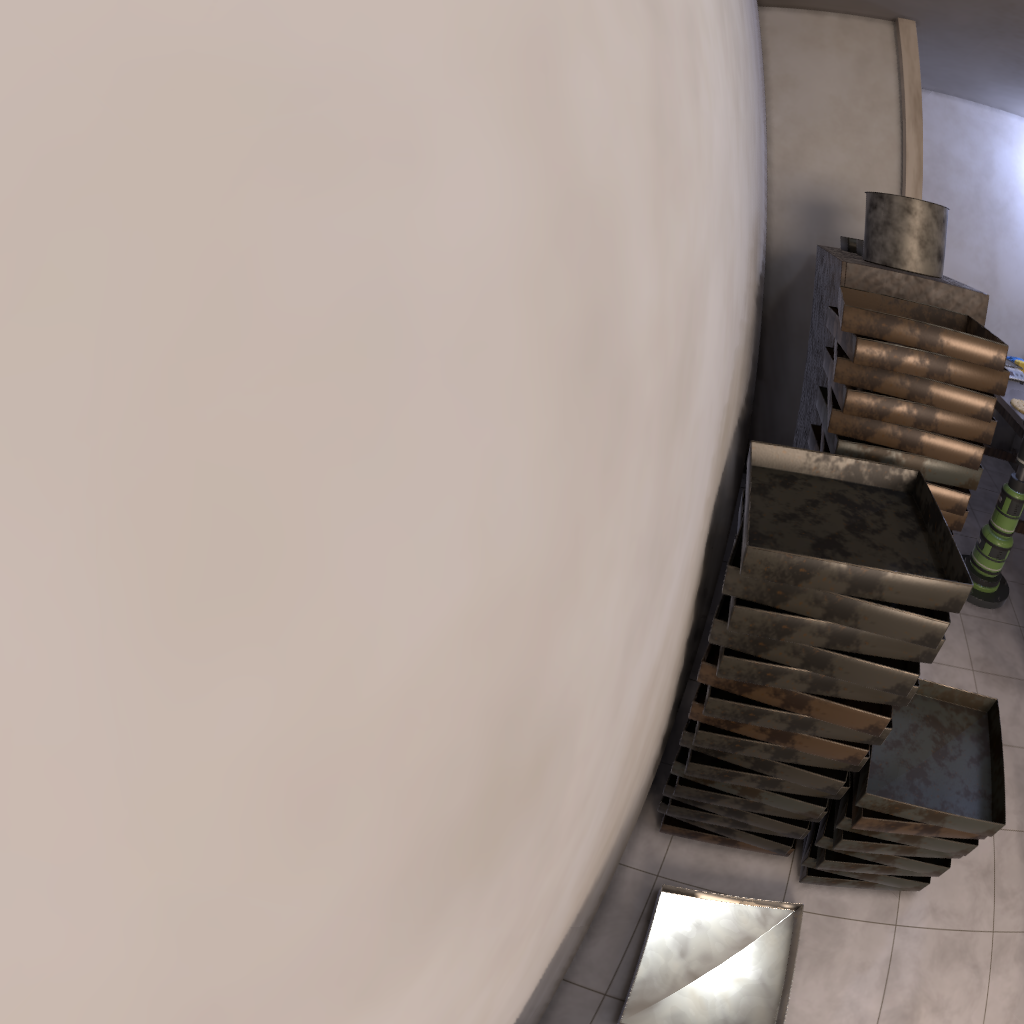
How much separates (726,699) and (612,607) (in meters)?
0.93

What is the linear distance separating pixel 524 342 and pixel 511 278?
0.78 inches

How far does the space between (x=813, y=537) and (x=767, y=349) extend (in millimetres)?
2294

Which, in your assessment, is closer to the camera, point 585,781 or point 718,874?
point 585,781

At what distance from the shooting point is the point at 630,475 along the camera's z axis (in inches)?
11.34

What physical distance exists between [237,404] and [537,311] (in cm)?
10.2

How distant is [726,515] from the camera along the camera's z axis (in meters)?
1.75

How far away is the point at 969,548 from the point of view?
2327 mm

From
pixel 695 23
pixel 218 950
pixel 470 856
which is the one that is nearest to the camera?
pixel 218 950

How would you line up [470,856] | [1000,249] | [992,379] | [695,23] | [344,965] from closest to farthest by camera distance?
[344,965]
[470,856]
[695,23]
[992,379]
[1000,249]

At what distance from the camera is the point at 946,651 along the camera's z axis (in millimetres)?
1770

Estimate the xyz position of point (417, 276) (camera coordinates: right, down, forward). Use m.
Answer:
(-0.019, -0.047, 0.097)

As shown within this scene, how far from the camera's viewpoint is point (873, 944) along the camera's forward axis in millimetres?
905

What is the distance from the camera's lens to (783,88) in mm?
1912

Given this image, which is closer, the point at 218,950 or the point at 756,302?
the point at 218,950

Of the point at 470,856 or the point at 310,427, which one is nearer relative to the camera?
the point at 310,427

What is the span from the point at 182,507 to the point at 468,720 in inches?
4.81

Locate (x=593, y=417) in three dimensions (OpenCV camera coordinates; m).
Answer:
(0.033, -0.038, 0.211)

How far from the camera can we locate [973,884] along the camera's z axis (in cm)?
92.7

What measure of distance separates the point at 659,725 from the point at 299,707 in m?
1.07

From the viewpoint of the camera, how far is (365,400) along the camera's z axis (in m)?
0.09

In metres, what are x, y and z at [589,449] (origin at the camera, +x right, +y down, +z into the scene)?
(0.032, -0.025, 0.214)

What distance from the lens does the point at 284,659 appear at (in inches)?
3.37
